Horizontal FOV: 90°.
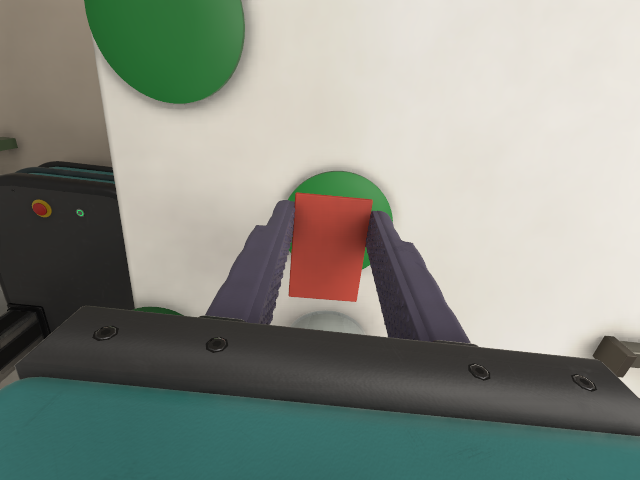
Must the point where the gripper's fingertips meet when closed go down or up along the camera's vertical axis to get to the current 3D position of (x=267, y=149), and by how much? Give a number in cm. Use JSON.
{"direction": "up", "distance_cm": 7.2}

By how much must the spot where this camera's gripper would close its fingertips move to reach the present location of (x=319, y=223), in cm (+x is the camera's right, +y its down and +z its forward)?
(-0.7, 0.0, -0.4)

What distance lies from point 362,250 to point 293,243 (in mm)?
45

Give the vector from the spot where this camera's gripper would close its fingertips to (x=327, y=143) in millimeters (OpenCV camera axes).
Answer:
(0, -77, 85)

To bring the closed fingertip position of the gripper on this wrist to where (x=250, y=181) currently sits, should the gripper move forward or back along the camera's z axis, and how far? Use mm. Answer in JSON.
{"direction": "forward", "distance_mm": 101}

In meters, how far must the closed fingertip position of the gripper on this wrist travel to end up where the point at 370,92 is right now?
0.14

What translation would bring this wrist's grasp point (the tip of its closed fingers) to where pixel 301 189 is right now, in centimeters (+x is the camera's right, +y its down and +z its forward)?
(-2.4, -3.6, 9.4)

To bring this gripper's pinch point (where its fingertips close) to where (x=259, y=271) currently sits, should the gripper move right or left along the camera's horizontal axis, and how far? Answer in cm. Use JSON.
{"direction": "left", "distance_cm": 3.0}

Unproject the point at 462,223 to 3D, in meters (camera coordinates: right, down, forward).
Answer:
(0.142, -0.016, 0.322)

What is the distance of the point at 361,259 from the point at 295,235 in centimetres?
4.6

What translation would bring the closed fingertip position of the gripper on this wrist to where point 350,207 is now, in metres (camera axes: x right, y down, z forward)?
(0.012, -0.009, -0.008)

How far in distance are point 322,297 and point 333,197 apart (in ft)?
0.23

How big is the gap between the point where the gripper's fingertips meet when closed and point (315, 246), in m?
0.02

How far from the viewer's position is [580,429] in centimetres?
6.4

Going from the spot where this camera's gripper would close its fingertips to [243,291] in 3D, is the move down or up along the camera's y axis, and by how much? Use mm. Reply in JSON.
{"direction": "down", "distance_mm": 28}

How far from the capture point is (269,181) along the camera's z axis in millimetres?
309

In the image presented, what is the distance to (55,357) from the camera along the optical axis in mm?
63

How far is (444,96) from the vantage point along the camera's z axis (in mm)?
275

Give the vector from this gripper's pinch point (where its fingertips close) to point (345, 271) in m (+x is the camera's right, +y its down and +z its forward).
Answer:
(0.010, 0.032, 0.009)

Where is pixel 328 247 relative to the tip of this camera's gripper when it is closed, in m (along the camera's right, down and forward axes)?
(-0.002, 0.016, 0.002)
